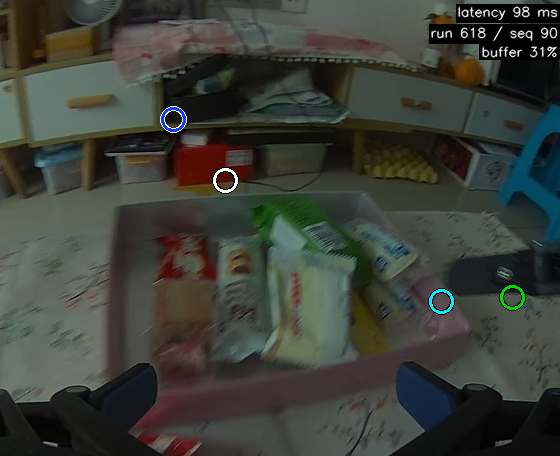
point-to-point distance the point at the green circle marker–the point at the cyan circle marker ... 14.2 cm.
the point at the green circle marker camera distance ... 35.1 cm.
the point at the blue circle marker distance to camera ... 99.4 cm.
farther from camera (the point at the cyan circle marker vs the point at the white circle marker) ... The point at the white circle marker.
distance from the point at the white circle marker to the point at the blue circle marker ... 24.9 cm.
